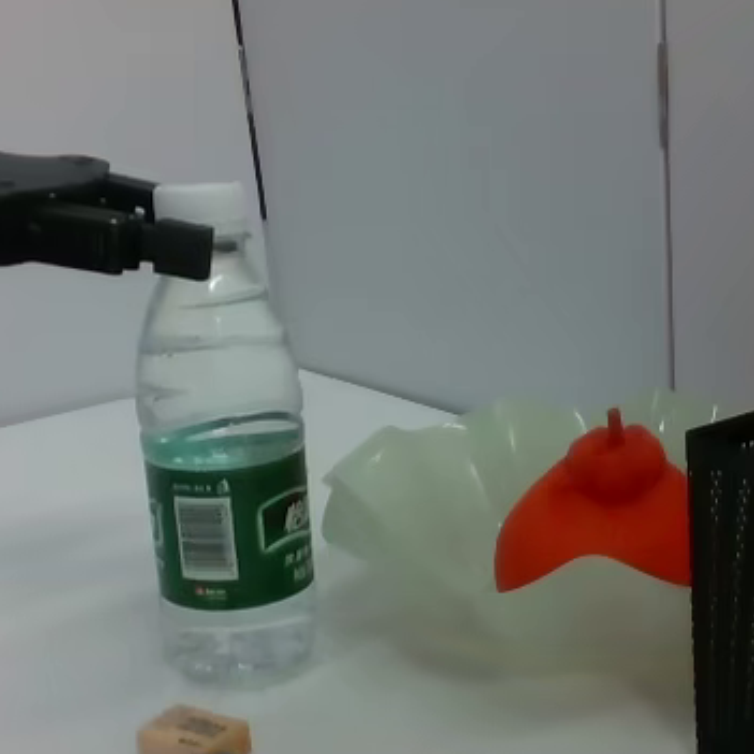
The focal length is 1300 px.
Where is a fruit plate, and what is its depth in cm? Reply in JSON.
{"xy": [417, 508], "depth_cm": 56.4}
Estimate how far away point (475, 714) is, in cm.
45.2
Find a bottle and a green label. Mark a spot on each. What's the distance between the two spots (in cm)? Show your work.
Bottle: pixel (222, 432), depth ≈ 46.1 cm
Green label: pixel (233, 529), depth ≈ 46.8 cm
Gap in the image plane ≈ 3.5 cm
Depth gap = 46.8 − 46.1 = 0.7 cm
Straight-line distance = √(gap in the image plane² + depth gap²) = √(3.5² + 0.7²) = 3.6 cm
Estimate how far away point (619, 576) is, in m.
0.416
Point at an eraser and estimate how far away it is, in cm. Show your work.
Pixel: (183, 735)
Edge pixels: (138, 738), (250, 738)
Size in the image = 250 − 138 = 112 px
Actual size ≈ 3.8 cm
Depth = focal length × actual size / size in the image = 1300 × 3.8 / 112 = 44.1 cm
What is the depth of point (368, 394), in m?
0.881
